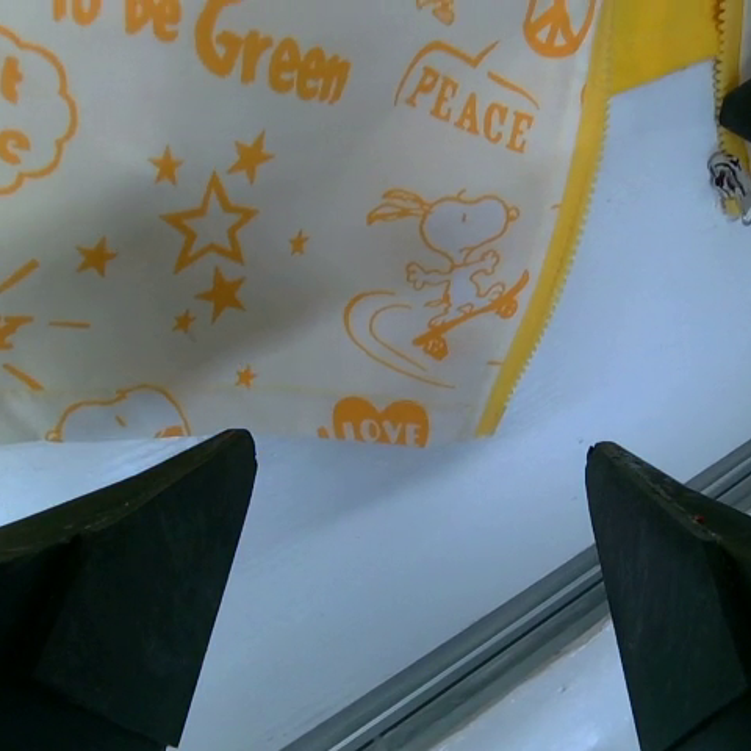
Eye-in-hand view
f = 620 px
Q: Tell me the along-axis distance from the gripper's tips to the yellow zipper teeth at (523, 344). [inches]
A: 3.1 in
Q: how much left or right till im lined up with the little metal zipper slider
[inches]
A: Right by 5.0 in
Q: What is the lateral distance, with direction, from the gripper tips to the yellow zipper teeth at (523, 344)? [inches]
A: Right by 1.4 in
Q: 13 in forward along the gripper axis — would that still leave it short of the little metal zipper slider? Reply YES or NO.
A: NO
